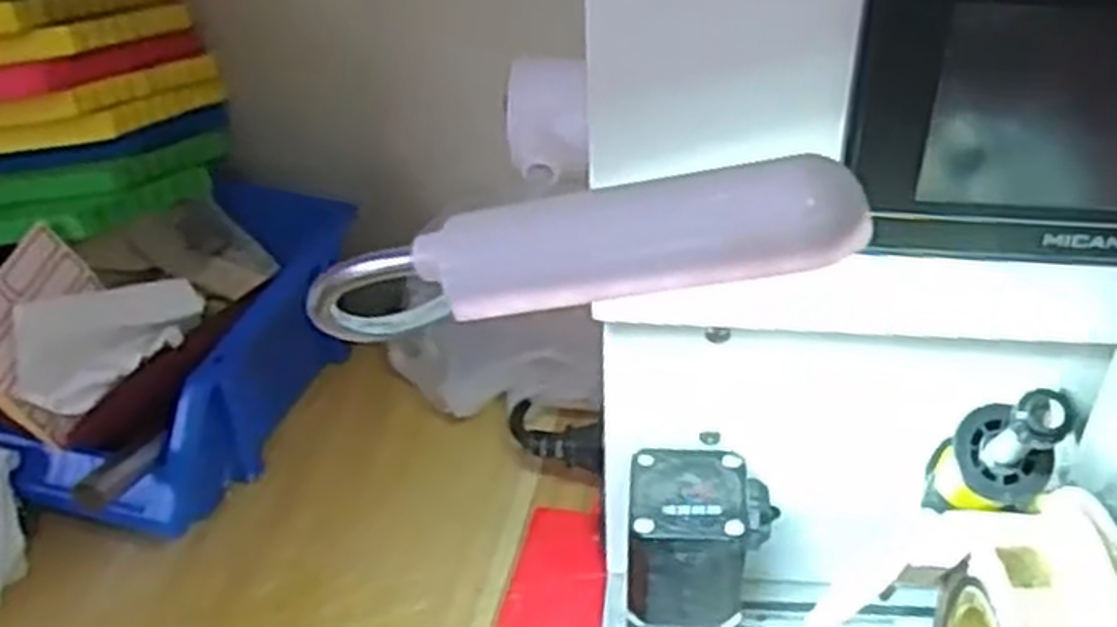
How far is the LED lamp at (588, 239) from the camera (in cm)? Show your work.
Edge pixels: (306, 299), (869, 206)
Real span ≈ 11.1 cm
Apparent span = sqrt((869 - 306)^2 + (299 - 206)^2) = 571 px
Focal length ≈ 1130 px
Depth = focal length * real span / apparent span = 1130 * 11.1 / 571 = 22.0 cm
